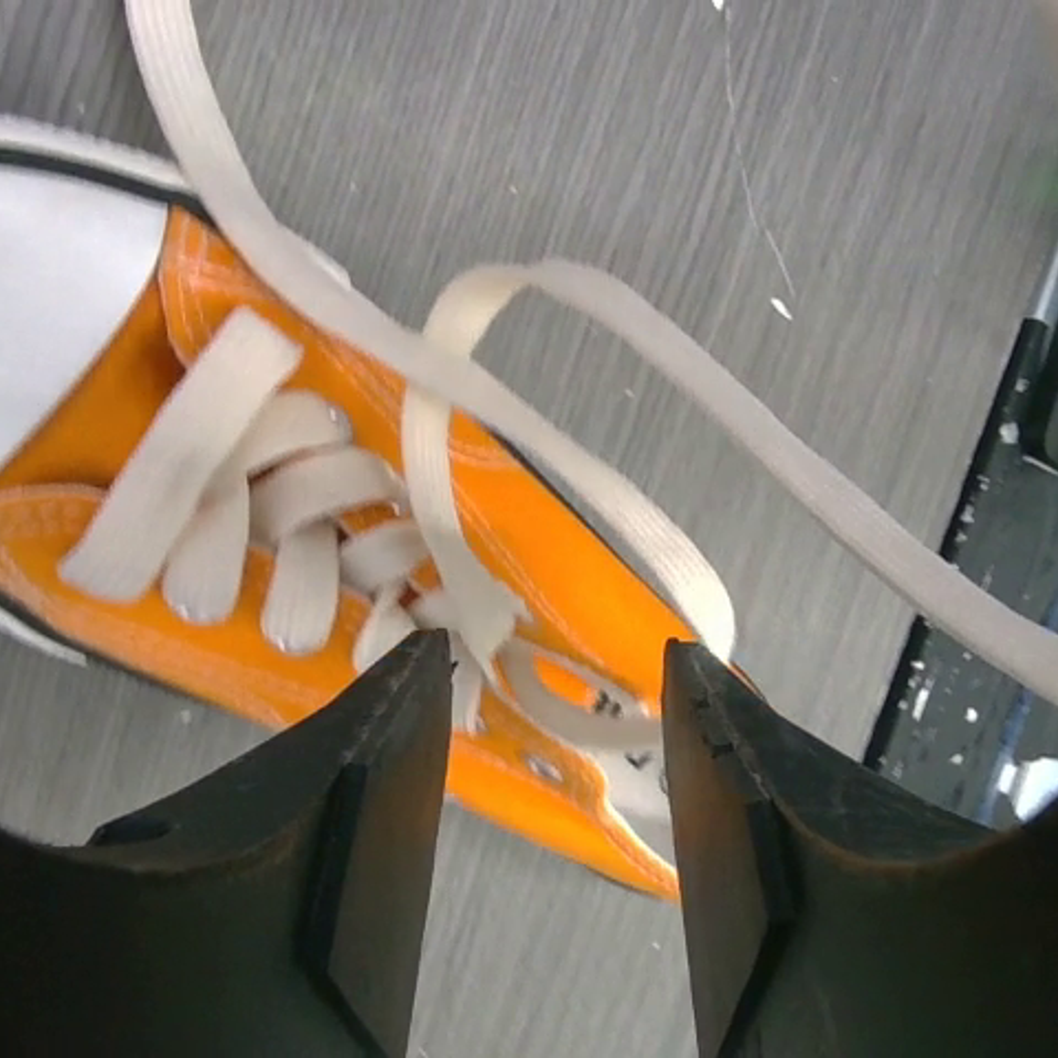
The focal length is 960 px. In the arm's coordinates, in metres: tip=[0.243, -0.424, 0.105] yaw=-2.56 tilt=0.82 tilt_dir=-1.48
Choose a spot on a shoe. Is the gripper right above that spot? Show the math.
Shoe: at (65, 373)
Spot straight below the gripper: (490, 614)
Offset right in the image ≈ -0.064 m
Offset up in the image ≈ 0.042 m
Image right, in the arm's axes = (cos(yaw), sin(yaw)) = (cos(-2.56), sin(-2.56)) = (-0.836, -0.549)
Image up, in the arm's axes = (-sin(yaw), cos(yaw)) = (0.549, -0.836)
Move = offset right × image right + offset up × image up = -0.064 × (-0.836, -0.549) + 0.042 × (0.549, -0.836) = (0.077, 0.000) m
Goal = tip + move = (0.243, -0.424) + (0.077, 0.000) = (0.320, -0.424) m
Length of the move = √(0.077² + 0.000²) = 0.077 m
Lined up (within 0.02 m)? 0.077 ≥ 0.02, so no
